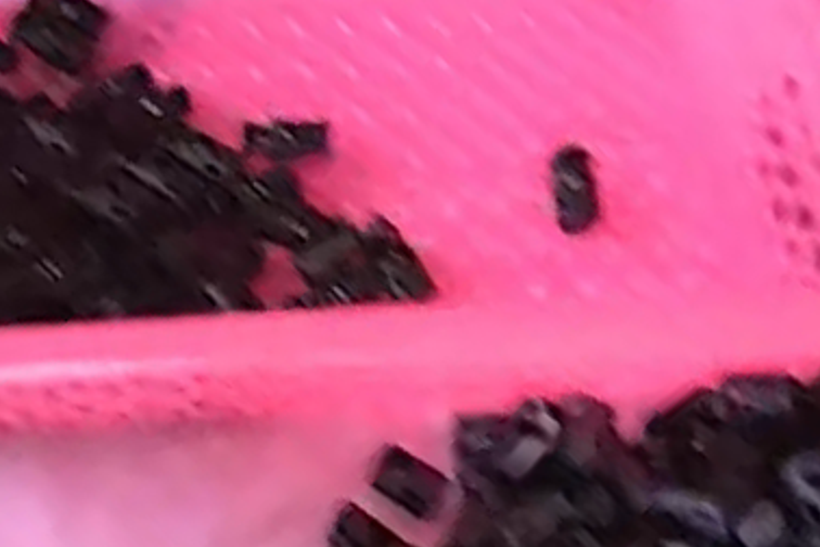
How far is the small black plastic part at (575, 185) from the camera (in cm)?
39.3
